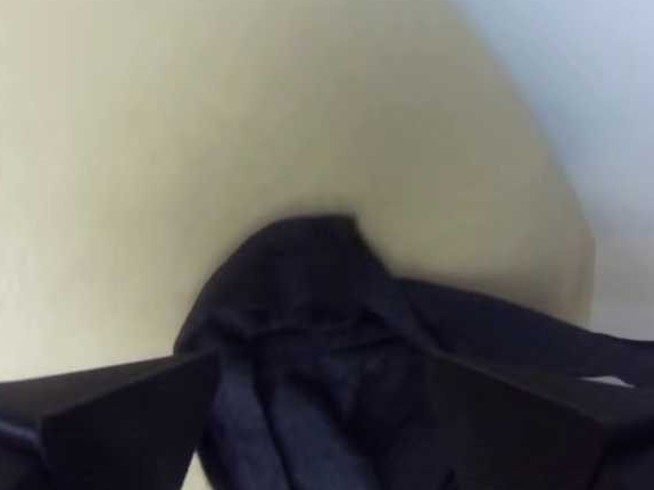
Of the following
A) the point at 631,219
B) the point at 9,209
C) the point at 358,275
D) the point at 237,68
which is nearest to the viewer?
the point at 9,209

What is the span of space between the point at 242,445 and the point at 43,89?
0.624 feet

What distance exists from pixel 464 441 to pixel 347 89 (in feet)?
0.717

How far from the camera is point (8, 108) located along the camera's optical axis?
11.3 cm

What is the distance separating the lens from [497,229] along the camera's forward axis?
1.280 feet

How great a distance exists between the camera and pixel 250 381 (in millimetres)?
177

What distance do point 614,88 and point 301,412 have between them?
67.1 centimetres

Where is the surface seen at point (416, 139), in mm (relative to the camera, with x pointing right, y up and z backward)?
(69, 82, -290)

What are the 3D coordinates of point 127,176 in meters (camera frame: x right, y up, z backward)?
(-0.085, 0.030, -0.152)

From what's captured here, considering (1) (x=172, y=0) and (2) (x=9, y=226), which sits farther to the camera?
(1) (x=172, y=0)

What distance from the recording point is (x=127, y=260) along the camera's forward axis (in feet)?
0.498

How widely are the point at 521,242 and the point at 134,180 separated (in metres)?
0.432

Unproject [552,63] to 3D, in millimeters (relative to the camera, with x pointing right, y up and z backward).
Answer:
(355, 291, -498)

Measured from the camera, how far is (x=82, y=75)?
135mm

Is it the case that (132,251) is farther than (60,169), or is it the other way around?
(132,251)

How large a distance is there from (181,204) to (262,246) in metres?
0.044

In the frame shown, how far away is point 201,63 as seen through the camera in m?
0.174

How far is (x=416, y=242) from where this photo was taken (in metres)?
0.286

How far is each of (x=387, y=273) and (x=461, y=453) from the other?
0.161m

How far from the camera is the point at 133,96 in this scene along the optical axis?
5.98 inches

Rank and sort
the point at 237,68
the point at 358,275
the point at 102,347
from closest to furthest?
the point at 102,347
the point at 237,68
the point at 358,275

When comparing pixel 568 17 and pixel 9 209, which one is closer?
pixel 9 209

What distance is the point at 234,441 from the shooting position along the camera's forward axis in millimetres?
173
